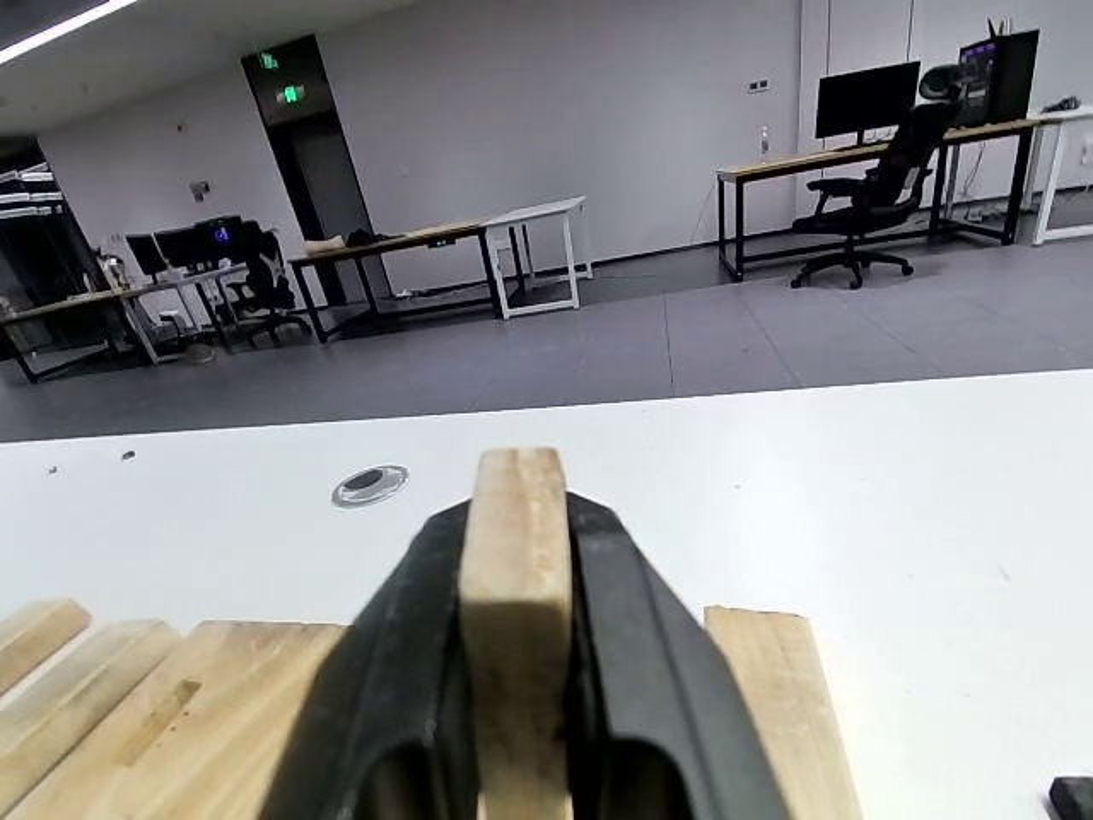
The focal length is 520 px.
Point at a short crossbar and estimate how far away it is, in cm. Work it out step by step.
Location: (520, 579)
Opposite edges: (461, 633), (571, 633)
Size in pixels = 571 − 461 = 110 px
Actual size ≈ 1.3 cm
Depth = focal length × actual size / size in pixels = 520 × 1.3 / 110 = 6.1 cm
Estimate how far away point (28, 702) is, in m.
0.202
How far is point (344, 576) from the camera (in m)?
0.263
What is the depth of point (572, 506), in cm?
7.7
